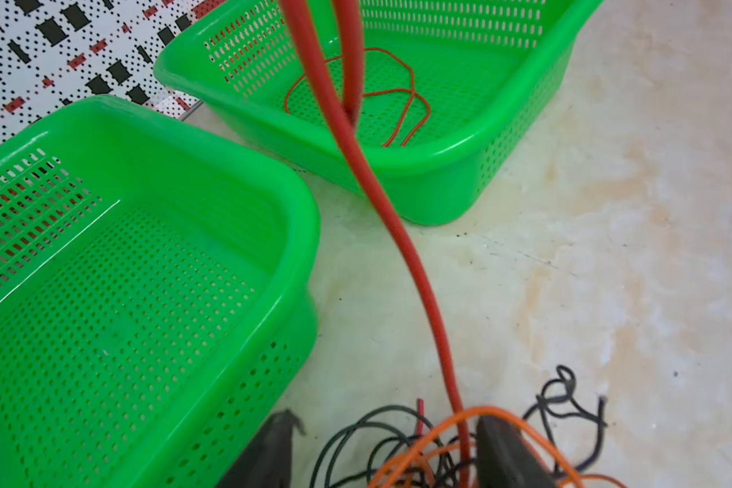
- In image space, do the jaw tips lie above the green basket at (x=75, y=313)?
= no
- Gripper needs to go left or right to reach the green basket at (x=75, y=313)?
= left
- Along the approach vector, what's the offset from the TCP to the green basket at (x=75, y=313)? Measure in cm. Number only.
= 19.3
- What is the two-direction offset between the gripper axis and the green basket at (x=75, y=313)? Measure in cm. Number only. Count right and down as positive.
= [-26.1, 12.8]
